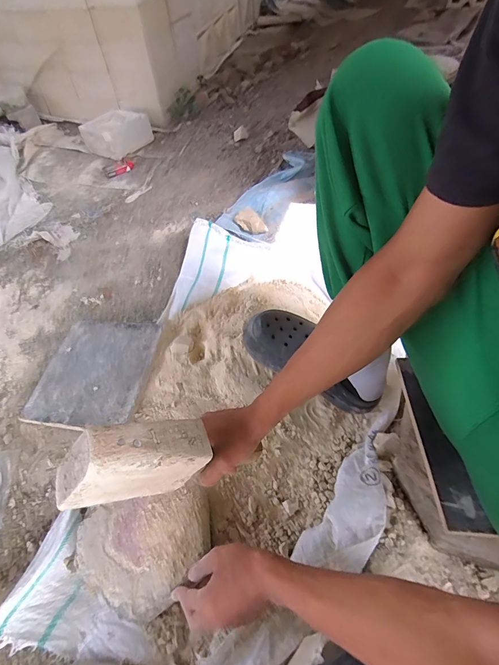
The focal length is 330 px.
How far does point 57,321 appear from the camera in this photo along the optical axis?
77.5 centimetres

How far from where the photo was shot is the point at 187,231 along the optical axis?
3.111 ft

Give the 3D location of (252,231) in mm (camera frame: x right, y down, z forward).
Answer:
(5, -287, 921)

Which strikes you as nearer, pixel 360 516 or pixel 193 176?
pixel 360 516

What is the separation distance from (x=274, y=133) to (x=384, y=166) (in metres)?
1.05

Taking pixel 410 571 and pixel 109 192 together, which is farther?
pixel 109 192

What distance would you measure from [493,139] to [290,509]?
1.746ft

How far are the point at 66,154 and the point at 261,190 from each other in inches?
33.68

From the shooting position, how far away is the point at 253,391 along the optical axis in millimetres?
624

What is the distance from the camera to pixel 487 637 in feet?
0.75

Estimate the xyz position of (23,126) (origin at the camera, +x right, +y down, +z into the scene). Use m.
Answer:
(-0.965, -0.879, 1.307)

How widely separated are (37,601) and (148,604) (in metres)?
0.17

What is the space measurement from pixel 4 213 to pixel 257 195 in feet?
2.59

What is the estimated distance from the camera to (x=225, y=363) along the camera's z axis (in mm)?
642

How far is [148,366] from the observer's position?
670 mm

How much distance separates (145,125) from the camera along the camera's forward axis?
1.24 meters

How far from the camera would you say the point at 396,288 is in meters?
0.35

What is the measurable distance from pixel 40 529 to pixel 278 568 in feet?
1.35

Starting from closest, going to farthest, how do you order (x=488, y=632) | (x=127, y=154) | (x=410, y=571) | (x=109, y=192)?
(x=488, y=632) < (x=410, y=571) < (x=109, y=192) < (x=127, y=154)

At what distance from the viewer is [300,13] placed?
1908 millimetres

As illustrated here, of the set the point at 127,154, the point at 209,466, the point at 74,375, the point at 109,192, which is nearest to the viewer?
the point at 209,466

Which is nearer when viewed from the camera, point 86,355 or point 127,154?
point 86,355

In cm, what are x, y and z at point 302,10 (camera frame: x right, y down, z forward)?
(30.6, -191.4, 192.0)
